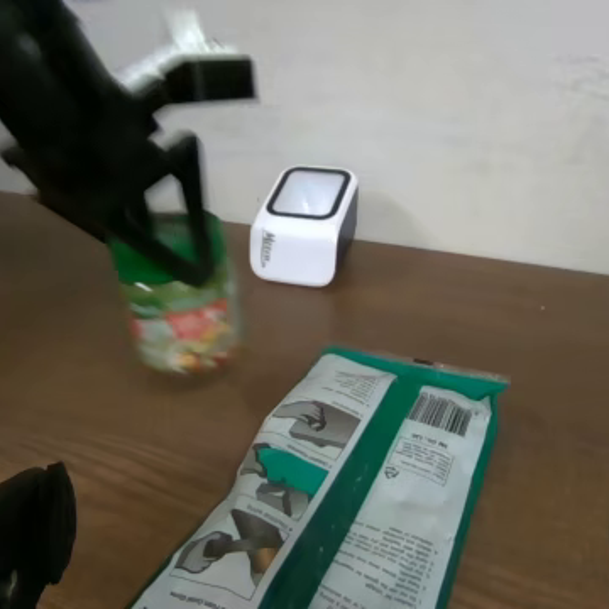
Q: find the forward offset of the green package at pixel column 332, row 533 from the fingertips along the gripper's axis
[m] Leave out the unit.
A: 0.13
